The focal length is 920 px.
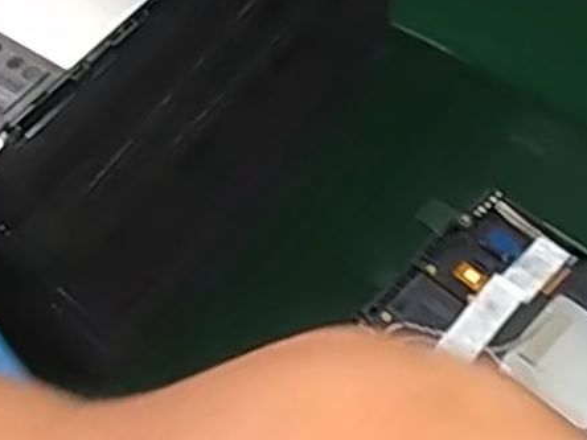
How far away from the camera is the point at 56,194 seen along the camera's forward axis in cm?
29.3

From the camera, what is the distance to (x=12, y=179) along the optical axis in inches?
10.62

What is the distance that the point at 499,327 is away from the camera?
0.272 metres

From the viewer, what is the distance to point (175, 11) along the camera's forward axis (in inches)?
11.85

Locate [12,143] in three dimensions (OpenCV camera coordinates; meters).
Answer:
(-0.082, -0.023, 0.262)

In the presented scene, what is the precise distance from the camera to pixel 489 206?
0.959ft

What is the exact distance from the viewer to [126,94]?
0.299 m

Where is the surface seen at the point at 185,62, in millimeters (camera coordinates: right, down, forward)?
(-39, -57, 324)

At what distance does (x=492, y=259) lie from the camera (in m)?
0.281

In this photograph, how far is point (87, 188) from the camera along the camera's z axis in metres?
0.304

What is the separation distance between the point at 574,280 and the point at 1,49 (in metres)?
0.186

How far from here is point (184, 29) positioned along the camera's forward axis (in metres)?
0.311

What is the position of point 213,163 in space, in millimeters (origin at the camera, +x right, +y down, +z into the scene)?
(-33, -24, 375)
